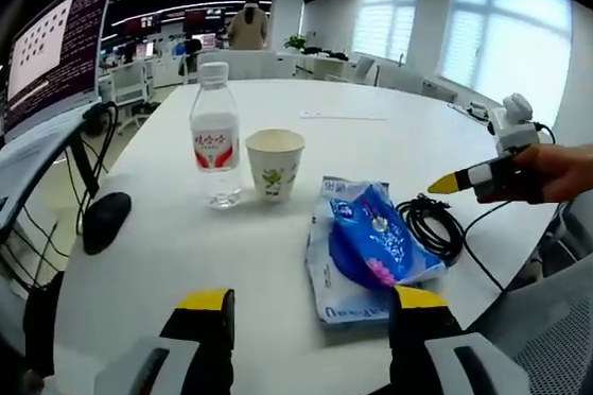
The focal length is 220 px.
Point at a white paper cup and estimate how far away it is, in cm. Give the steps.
Location: (282, 143)
Edge pixels: (274, 130), (274, 201)
Span in the image = 201 - 130 = 71 px
Real span ≈ 9.3 cm
Distance = focal length · real span / span in the image = 220 · 9.3 / 71 = 28.8 cm
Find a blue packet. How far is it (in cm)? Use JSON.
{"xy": [367, 221], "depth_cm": 24.4}
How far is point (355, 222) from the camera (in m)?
0.24
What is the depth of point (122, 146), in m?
1.73
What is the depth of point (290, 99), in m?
0.71
